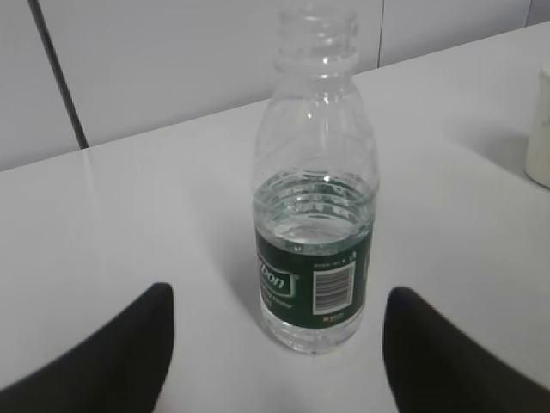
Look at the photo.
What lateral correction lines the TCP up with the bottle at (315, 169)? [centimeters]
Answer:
right by 1.4 cm
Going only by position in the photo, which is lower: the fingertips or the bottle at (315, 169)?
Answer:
the fingertips
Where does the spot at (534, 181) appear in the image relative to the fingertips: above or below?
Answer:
above
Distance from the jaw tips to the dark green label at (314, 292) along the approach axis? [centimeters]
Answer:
7.0 cm
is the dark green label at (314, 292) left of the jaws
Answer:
no
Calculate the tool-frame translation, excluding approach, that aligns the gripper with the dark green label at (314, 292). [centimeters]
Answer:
right by 1.5 cm, then down by 3.9 cm
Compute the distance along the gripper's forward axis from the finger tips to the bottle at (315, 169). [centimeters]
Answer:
7.5 cm
